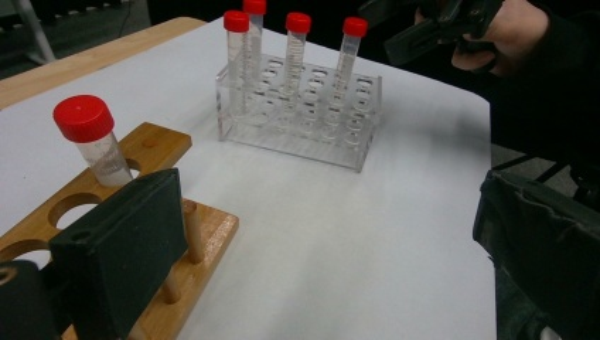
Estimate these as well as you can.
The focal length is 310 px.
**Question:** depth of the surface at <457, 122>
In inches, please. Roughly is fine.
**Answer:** Its depth is about 16 in.

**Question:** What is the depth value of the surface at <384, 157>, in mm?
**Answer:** I'd estimate 345 mm.

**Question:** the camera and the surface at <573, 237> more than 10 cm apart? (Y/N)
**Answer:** N.

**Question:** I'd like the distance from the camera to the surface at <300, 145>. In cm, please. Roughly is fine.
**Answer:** Approximately 32 cm.

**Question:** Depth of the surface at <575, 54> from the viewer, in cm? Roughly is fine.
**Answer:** Estimated at 29 cm.

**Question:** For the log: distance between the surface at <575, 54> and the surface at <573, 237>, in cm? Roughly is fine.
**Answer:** Roughly 33 cm.

